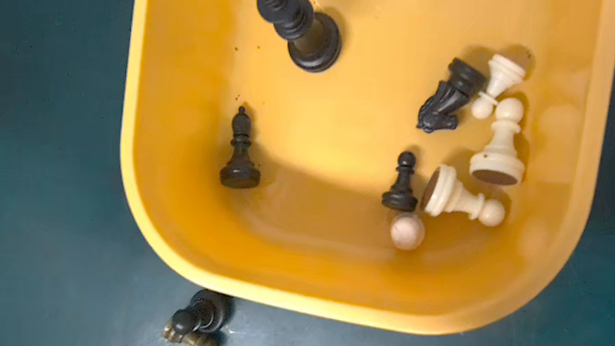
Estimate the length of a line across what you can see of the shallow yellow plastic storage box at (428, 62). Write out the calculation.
Real size ≈ 16.4 cm
Endpoints: (132, 30), (611, 83)
Size in the image = sqrt((611 - 132)^2 + (83 - 30)^2) = 482 px
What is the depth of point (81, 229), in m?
0.27
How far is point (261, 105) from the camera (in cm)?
23.3
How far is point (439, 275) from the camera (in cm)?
19.0
